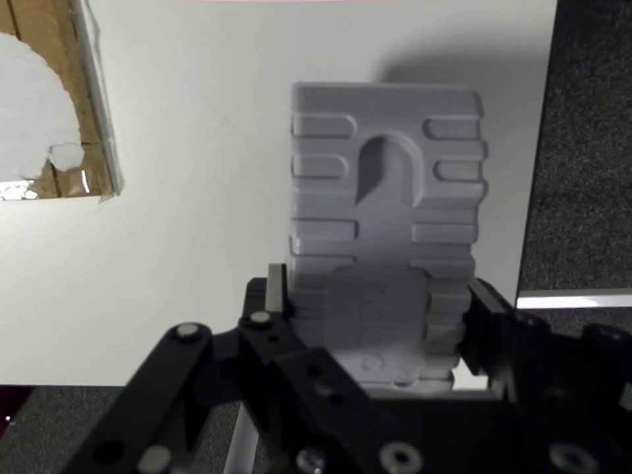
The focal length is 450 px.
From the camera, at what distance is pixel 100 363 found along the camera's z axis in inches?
10.22

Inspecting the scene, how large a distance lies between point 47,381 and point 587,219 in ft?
3.390

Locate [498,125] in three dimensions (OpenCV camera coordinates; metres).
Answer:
(0.077, -0.048, 0.199)

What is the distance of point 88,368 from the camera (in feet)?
0.859

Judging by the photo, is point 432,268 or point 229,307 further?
point 229,307

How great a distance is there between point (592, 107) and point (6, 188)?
3.244 ft

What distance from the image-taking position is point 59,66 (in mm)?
191

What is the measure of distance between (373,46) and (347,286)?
106mm

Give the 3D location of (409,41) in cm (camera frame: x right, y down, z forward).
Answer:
(3.8, -8.0, 18.7)

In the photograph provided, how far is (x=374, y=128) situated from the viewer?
131mm

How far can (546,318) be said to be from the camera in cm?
108.9

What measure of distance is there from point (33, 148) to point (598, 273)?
3.686ft

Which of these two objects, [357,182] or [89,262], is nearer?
[357,182]

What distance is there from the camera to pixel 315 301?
0.142 metres

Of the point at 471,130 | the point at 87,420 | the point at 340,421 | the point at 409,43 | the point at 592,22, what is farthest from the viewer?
the point at 87,420

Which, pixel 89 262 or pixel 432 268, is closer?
pixel 432 268

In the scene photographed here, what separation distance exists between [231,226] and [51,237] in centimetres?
9.8

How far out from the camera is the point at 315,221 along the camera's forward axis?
0.136 metres

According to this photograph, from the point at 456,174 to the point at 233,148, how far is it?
109 millimetres

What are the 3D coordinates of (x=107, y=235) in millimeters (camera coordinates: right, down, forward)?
(-109, -1, 226)

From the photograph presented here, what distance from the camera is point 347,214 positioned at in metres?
0.137

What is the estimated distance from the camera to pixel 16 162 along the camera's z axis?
209mm

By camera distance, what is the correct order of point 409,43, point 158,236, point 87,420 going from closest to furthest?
point 409,43 → point 158,236 → point 87,420
